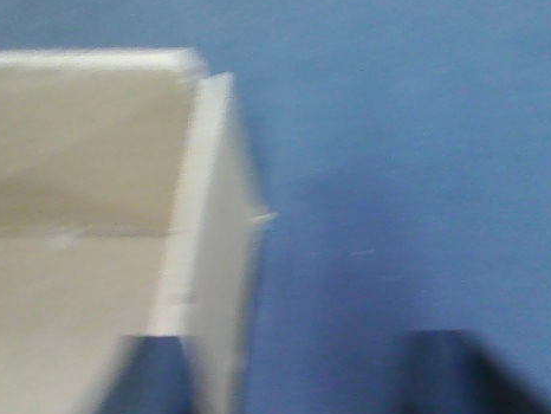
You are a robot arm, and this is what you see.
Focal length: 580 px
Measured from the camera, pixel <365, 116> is 51.7 cm away.
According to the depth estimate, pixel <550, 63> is 52.0 cm from the camera.
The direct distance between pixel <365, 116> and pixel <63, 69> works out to 27.2 cm.
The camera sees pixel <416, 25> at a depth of 57.1 cm.
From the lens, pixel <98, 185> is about 42.1 cm away.
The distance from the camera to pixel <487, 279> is 41.4 cm.
